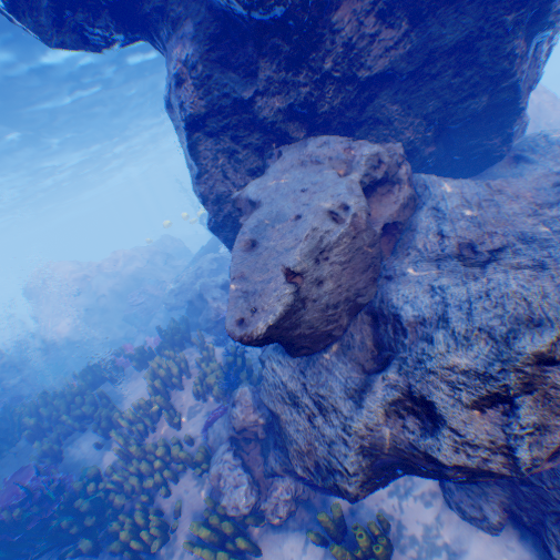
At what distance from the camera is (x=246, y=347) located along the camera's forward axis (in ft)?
34.8

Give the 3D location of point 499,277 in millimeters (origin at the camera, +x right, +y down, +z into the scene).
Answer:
(2359, -27, 3694)

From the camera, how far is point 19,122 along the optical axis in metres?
19.3

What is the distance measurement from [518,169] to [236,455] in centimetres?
724

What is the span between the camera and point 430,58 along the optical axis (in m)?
5.13

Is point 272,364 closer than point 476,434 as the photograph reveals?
No

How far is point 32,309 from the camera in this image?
25.5 m

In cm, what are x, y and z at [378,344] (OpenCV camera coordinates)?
(126, 81, 447)

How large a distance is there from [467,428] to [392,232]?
3028 mm

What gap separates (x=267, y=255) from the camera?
14.1 ft

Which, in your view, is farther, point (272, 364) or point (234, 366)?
point (234, 366)

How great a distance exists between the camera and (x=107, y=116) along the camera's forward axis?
963 inches

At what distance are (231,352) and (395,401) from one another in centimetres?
591

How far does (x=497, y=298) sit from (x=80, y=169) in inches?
1651

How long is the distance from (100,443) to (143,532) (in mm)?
3276

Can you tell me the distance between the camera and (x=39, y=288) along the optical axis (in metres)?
24.4

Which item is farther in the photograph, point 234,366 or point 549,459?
point 234,366

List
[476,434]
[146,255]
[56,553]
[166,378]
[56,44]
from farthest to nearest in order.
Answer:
[146,255]
[166,378]
[56,553]
[56,44]
[476,434]

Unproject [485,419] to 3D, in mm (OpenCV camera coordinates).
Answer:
(1924, 1301, 3293)

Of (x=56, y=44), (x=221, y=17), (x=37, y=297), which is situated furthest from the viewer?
(x=37, y=297)

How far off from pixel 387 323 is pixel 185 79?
15.2 ft

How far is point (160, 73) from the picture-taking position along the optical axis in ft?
68.5

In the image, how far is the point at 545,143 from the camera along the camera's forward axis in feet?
20.9
